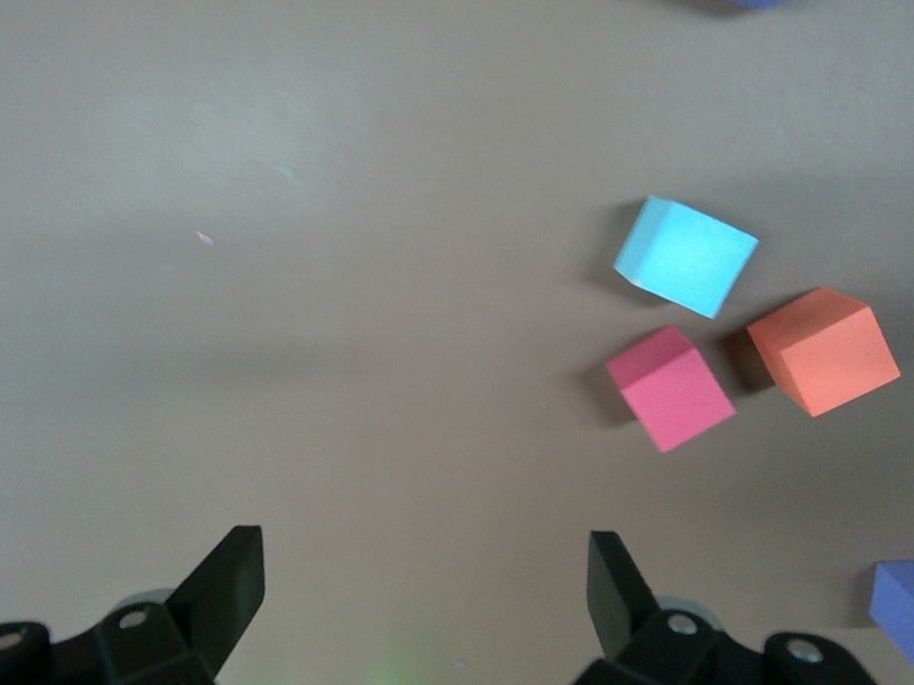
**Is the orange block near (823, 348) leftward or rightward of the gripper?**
right

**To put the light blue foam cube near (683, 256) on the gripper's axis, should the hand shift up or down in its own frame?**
up

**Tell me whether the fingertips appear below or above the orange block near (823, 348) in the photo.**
below

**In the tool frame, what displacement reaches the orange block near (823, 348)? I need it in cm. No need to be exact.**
right by 25 centimetres, up by 4 centimetres, forward by 21 centimetres

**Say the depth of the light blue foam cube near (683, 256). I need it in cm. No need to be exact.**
approximately 36 centimetres

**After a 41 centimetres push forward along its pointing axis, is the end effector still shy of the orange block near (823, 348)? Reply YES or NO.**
NO

